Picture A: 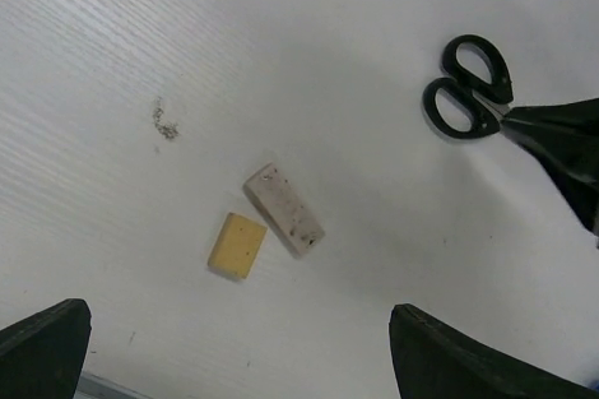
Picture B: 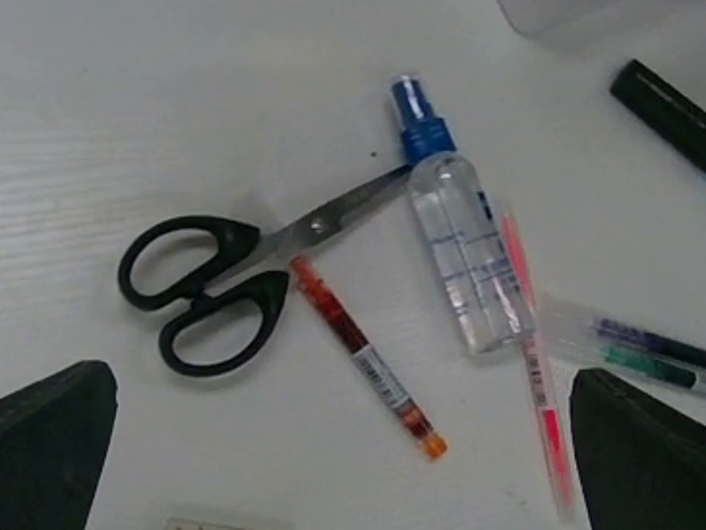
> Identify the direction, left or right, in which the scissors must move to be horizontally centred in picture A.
Left
